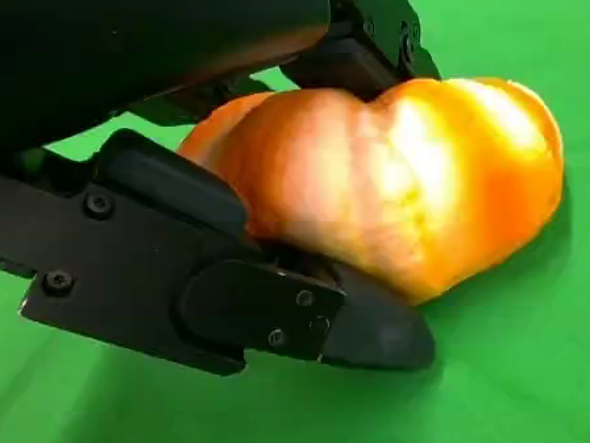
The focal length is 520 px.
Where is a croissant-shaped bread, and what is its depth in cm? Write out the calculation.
Location: (407, 185)
Opposite edges: (368, 103), (386, 281)
Size in pixels = √((386 − 368)² + (281 − 103)²) = 179 px
True size ≈ 4.0 cm
Distance = focal length × true size ÷ size in pixels = 520 × 4.0 ÷ 179 = 11.6 cm
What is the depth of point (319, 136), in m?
0.113
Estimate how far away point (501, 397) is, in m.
0.113
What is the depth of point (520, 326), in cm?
12.4
